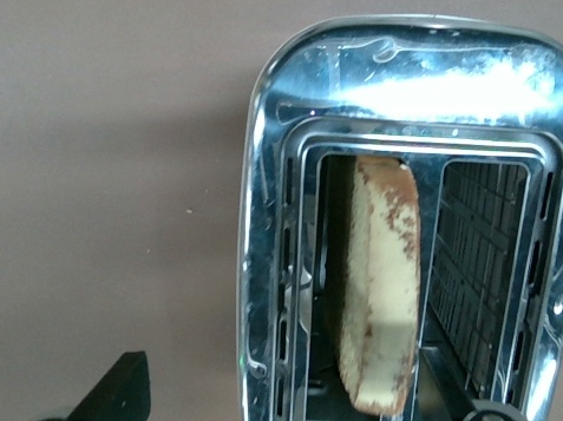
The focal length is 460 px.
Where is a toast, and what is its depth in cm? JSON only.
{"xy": [380, 285], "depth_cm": 16.0}
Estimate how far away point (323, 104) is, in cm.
18.3
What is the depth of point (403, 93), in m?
0.182
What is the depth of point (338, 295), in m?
0.210
